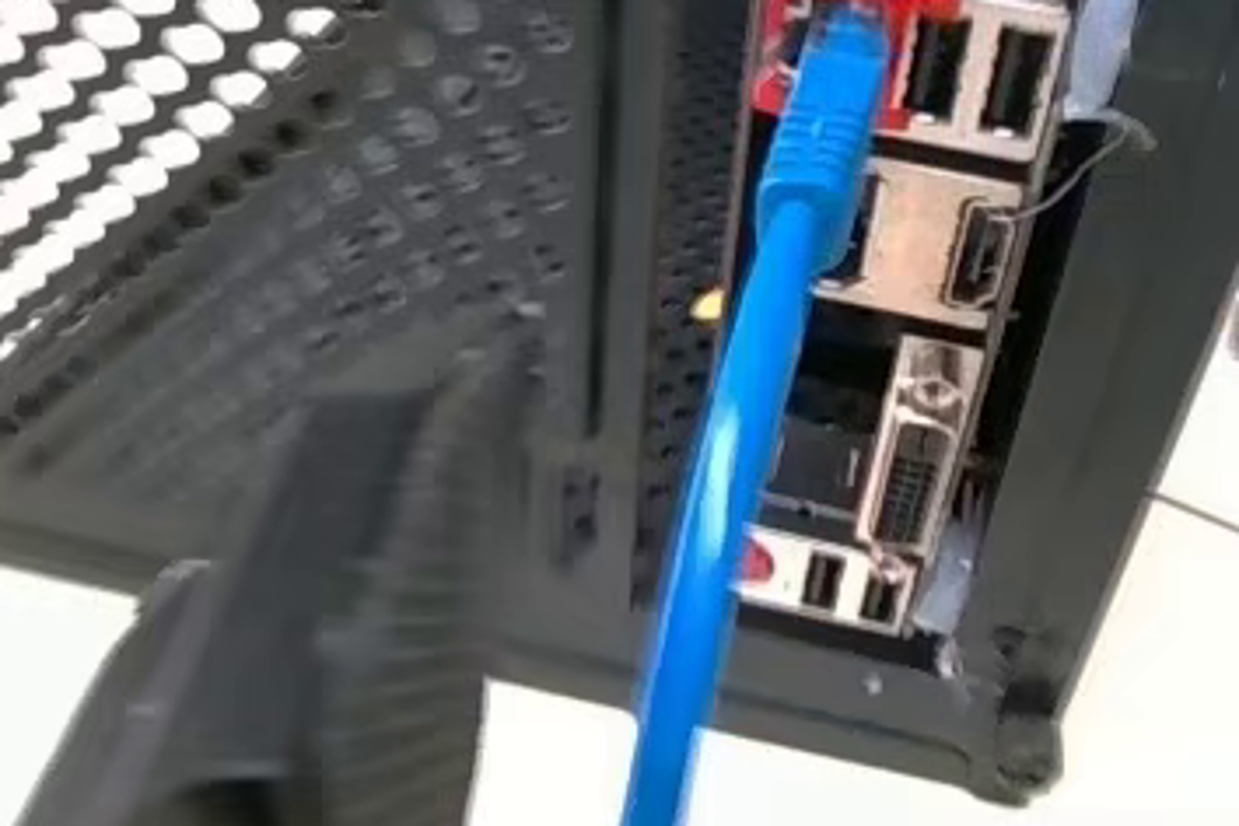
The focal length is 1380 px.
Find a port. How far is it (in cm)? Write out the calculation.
Position in the image: (1023, 54)
Opposite edges: (1004, 135), (1029, 34)
Apparent span = sqrt((1029 - 1004)^2 + (135 - 34)^2) = 104 px
Actual span: about 1.2 cm
Depth = focal length * actual span / apparent span = 1380 * 1.2 / 104 = 15.9 cm
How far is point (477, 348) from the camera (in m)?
0.092
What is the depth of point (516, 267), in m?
0.170
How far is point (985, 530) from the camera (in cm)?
18.9
